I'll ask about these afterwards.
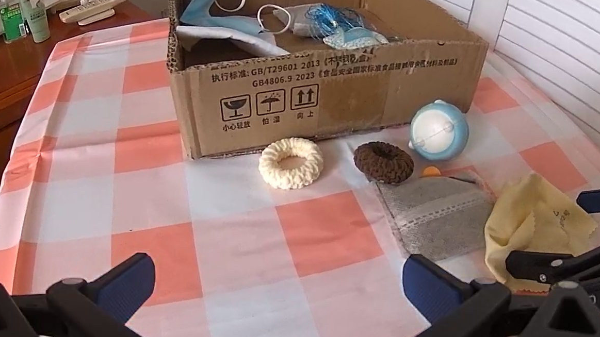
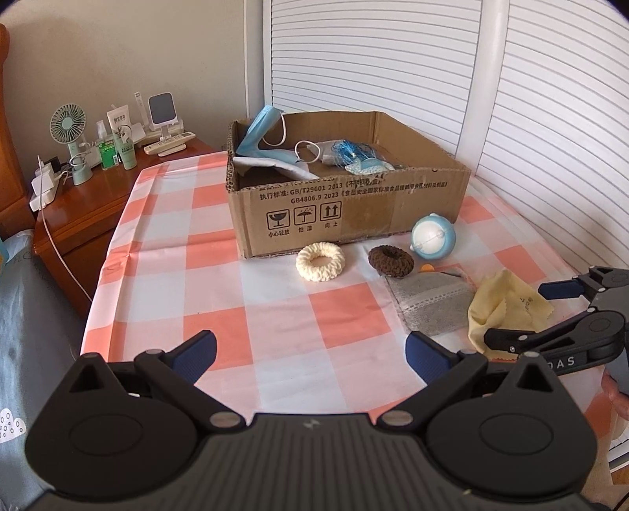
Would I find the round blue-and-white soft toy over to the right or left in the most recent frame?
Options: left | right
right
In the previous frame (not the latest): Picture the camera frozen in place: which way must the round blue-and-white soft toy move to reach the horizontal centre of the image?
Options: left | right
left
